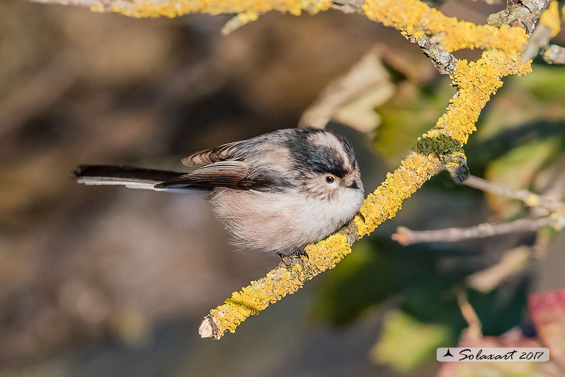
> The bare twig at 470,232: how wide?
5 mm
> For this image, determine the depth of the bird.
278 mm
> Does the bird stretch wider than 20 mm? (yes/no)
yes
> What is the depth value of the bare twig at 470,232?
268 mm
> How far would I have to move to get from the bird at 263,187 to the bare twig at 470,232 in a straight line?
92 mm
